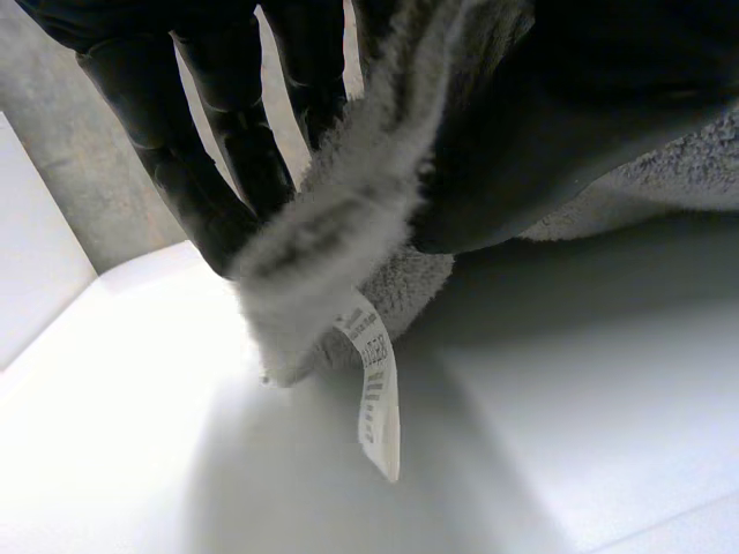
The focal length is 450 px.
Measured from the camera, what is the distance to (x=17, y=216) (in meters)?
0.462

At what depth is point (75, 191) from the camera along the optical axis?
1.795 ft

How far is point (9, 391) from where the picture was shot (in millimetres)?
343

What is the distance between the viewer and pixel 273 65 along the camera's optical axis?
54.3 centimetres

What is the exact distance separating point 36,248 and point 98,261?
0.347ft

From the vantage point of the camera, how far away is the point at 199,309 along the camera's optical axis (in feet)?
1.288

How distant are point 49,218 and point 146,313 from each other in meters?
0.211

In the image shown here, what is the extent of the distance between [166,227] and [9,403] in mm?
303

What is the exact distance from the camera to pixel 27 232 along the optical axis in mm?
466

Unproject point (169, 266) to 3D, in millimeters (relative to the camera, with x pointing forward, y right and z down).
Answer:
(523, -233, -17)

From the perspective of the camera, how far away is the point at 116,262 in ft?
1.921

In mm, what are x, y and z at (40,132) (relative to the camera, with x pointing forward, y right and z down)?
(517, -379, -171)

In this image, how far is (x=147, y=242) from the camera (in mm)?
587

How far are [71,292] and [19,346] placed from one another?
11.5cm

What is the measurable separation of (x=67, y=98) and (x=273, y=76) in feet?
0.764

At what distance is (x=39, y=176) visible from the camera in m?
0.523

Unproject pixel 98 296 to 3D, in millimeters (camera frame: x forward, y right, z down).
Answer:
(495, -299, 17)

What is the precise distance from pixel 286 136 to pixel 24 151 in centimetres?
29.7
